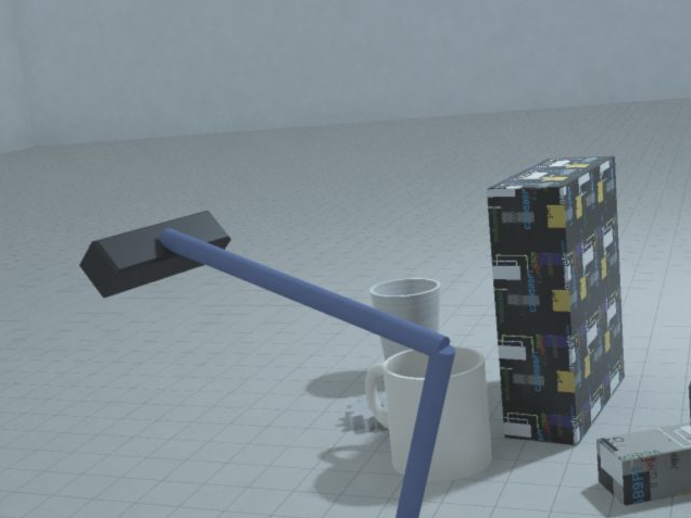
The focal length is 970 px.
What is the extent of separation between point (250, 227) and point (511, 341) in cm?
122.4

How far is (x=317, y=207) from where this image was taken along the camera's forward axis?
2.116 m

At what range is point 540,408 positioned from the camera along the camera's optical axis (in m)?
0.790

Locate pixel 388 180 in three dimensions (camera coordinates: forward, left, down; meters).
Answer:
(2.422, -0.108, -0.196)

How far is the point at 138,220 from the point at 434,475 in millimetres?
1572

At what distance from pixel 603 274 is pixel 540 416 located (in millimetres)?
144

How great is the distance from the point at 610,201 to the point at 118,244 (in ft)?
1.602

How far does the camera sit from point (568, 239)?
752 mm

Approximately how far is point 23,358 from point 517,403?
672mm

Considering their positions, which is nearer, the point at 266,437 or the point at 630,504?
the point at 630,504

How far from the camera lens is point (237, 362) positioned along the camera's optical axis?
1094 millimetres

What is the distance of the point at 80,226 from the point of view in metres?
2.210

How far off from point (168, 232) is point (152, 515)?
0.933 feet

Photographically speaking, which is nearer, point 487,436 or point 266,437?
point 487,436

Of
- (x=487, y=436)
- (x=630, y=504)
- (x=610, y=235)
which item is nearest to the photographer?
(x=630, y=504)

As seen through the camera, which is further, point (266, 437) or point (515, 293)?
point (266, 437)

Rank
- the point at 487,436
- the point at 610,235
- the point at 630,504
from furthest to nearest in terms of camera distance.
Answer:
1. the point at 610,235
2. the point at 487,436
3. the point at 630,504

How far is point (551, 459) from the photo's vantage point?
0.763m

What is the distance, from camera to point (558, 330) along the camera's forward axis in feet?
2.515

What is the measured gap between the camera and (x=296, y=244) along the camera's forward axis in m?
1.732

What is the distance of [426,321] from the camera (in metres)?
0.942

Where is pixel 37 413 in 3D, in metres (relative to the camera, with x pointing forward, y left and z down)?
(0.996, 0.317, 0.159)

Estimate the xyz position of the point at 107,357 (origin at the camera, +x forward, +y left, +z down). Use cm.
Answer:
(116.4, 28.7, 11.9)
